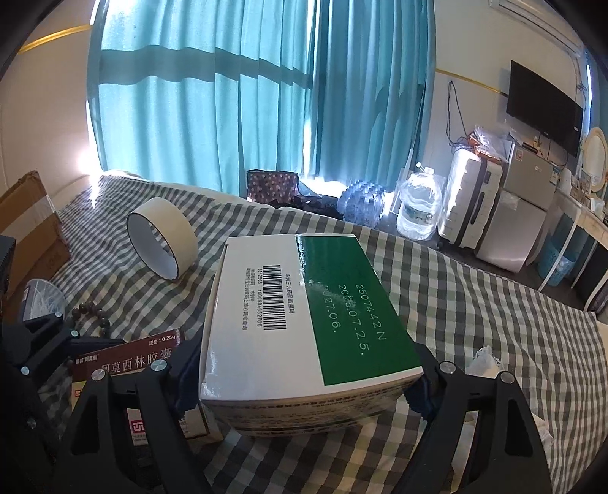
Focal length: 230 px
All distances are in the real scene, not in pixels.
Input: So how far is the spot at (x=184, y=171) from the spot at (x=271, y=226)?
Output: 0.896 m
Input: So how far is the spot at (x=302, y=380) from the spot at (x=440, y=176)?
Output: 1.586 m
Input: So how far is the spot at (x=408, y=149) from the spot at (x=260, y=408)?
Output: 1.825 m
Input: I need to know which of the spot at (x=260, y=408) and the spot at (x=184, y=171) is farther from the camera.
Output: The spot at (x=184, y=171)
